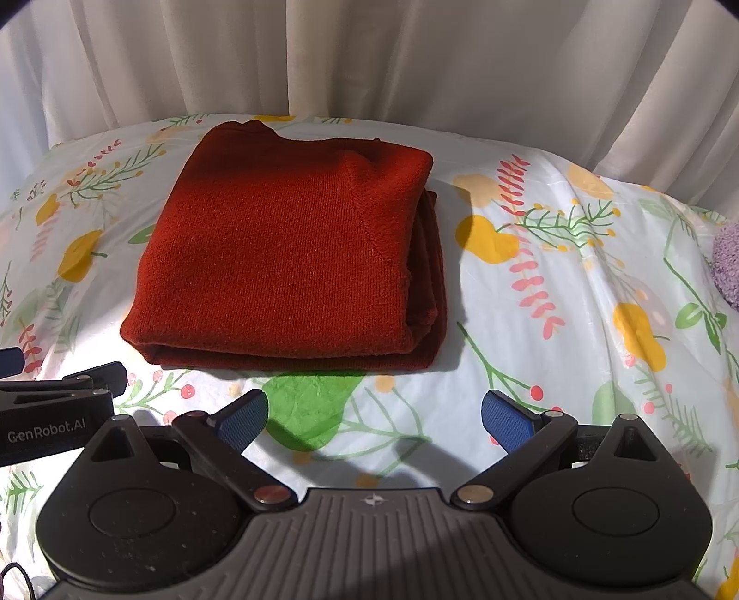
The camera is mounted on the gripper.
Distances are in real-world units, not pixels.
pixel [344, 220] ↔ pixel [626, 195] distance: 39 cm
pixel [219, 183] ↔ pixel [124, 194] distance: 21 cm
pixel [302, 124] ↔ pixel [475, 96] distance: 25 cm
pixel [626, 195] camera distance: 35 cm
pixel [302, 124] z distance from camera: 40 cm
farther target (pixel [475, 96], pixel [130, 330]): pixel [475, 96]
